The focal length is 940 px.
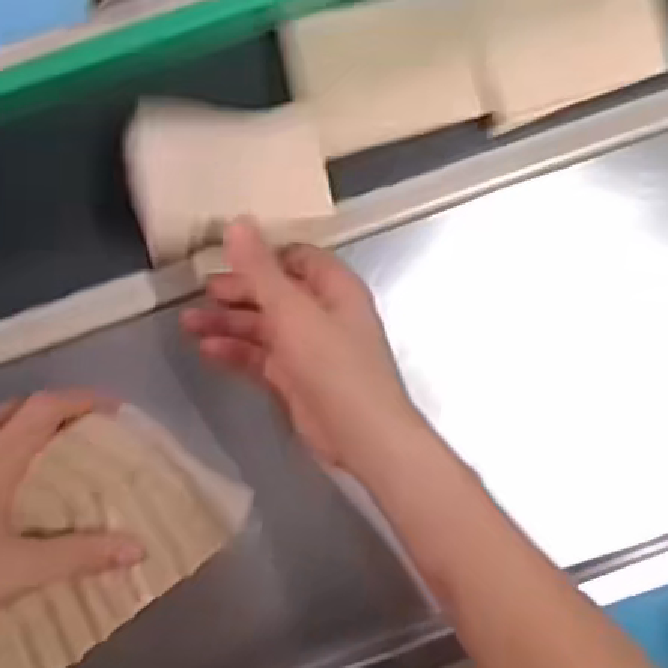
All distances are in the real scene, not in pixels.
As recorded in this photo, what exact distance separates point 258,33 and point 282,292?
16.3 cm

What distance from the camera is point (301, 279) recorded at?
1.670 ft

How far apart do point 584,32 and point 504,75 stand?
0.049 meters

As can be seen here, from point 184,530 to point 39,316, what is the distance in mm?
162

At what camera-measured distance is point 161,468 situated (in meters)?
0.475

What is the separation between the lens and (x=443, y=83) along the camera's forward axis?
542mm

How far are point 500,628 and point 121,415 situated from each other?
0.689ft

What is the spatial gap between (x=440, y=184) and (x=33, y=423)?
276 mm

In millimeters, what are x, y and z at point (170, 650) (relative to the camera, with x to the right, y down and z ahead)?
(-121, 234, 673)

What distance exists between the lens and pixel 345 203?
0.555m

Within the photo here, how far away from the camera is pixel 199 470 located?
49.0 centimetres

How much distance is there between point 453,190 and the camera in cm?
57.8

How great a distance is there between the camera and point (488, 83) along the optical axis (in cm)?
54.5

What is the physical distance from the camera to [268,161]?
51.6 centimetres

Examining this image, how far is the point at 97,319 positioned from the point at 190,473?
11.2 centimetres

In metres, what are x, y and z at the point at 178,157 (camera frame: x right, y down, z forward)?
(-0.081, -0.090, 0.489)

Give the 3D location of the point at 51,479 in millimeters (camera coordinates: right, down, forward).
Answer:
(-137, 71, 444)

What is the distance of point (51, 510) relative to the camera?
444 mm
